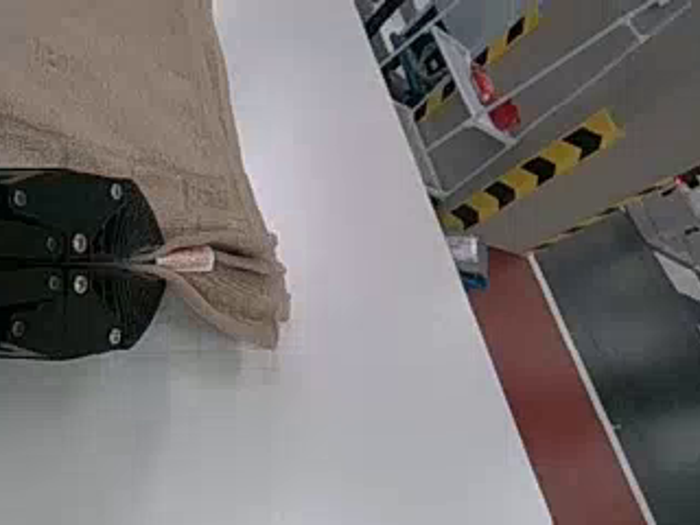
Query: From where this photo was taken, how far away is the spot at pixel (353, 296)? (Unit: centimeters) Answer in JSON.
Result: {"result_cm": 31.5}
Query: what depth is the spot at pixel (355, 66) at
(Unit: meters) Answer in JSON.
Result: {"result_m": 0.480}
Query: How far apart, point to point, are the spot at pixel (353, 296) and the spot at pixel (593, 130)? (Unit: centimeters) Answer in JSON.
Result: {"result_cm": 188.5}
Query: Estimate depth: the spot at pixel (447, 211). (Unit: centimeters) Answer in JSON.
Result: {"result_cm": 228.4}
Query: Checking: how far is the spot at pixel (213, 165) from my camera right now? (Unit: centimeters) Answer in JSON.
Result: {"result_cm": 27.6}
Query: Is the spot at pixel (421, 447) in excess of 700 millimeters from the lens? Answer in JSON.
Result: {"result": false}
